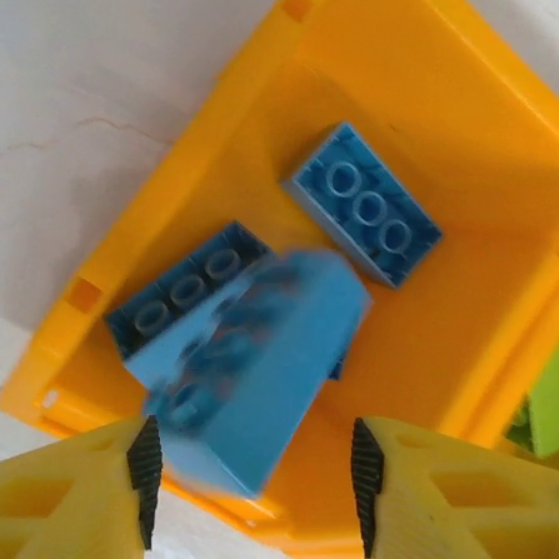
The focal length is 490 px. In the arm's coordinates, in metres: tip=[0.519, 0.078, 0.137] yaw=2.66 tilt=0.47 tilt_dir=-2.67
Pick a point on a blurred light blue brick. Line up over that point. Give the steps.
Blurred light blue brick: at (246, 372)
Going straight down, the gripper lands at: (233, 408)
Offset right in the image ~ 0.006 m
Offset up in the image ~ 0.006 m
Image right, in the arm's axes = (cos(yaw), sin(yaw)) = (cos(2.66), sin(2.66)) = (-0.886, 0.463)
Image up, in the arm's axes = (-sin(yaw), cos(yaw)) = (-0.463, -0.886)
Move = offset right * image right + offset up * image up = 0.006 * (-0.886, 0.463) + 0.006 * (-0.463, -0.886) = (-0.008, -0.003) m
Target = tip + move = (0.519, 0.078) + (-0.008, -0.003) = (0.511, 0.075) m
Length of the move = sqrt((-0.008)**2 + (-0.003)**2) = 0.009 m
Lined up before the move (within 0.02 m)? 0.009 < 0.02, so yes
